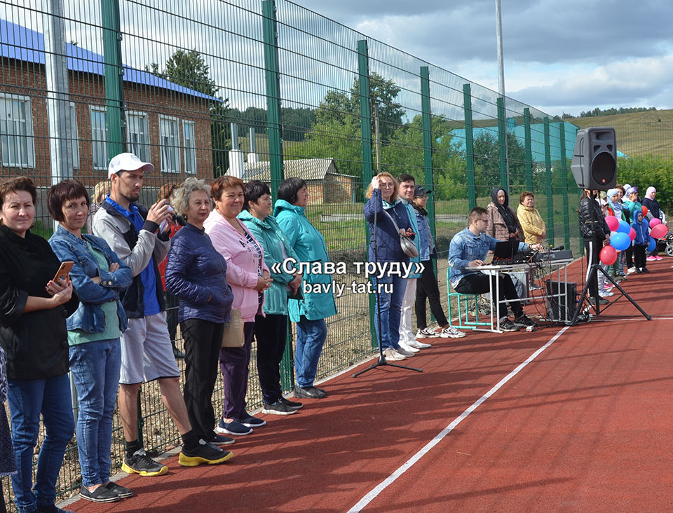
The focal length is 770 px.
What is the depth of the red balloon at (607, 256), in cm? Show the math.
Edge pixels: (608, 244), (608, 265)
Real size ≈ 33.6 cm
Size in the image = 265 - 244 = 21 px
Distance = focal length * real size / size in the image = 770 * 33.6 / 21 = 1232.0 cm
